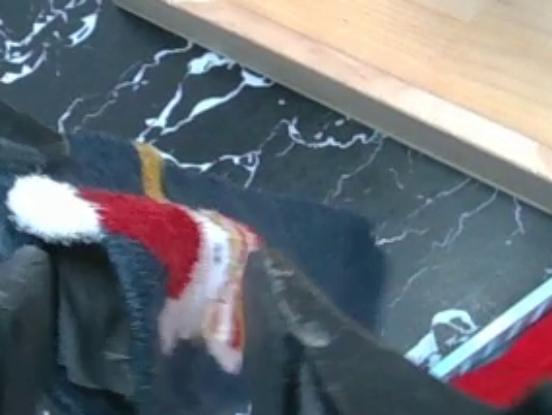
Q1. Does the camera see point <471, 68> at a greater distance than point <523, 381>?
A1. Yep

Q2. How far off is point <411, 161> from whoever took this picture?
A2. Approx. 49.6 centimetres

Q3. Which is the more distant of point <183, 336> and point <365, 86>?
A3. Point <365, 86>

Q4. Give the 3D distance separating point <471, 68> and point <365, 86>.
A4. Approx. 7.9 centimetres

Q5. Determine whether point <367, 16> is positioned at a distance of less than 86 centimetres from the camera.
A5. Yep

